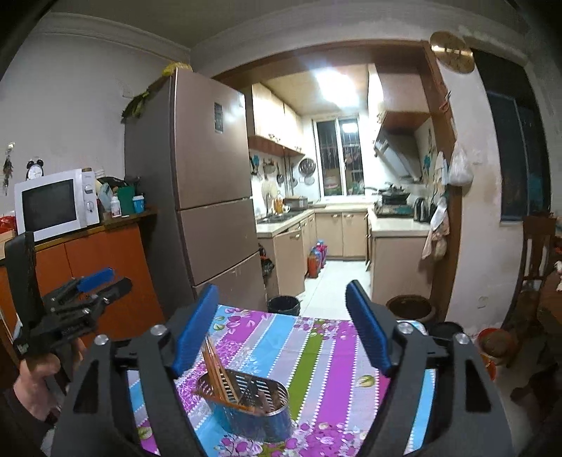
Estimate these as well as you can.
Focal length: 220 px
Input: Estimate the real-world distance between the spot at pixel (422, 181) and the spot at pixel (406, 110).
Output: 76.4 cm
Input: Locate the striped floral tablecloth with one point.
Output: (315, 348)
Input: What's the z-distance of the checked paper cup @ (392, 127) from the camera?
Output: no checked paper cup in view
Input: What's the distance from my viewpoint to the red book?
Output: not visible
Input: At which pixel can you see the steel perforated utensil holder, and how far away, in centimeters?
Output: (246, 400), 30.0 cm
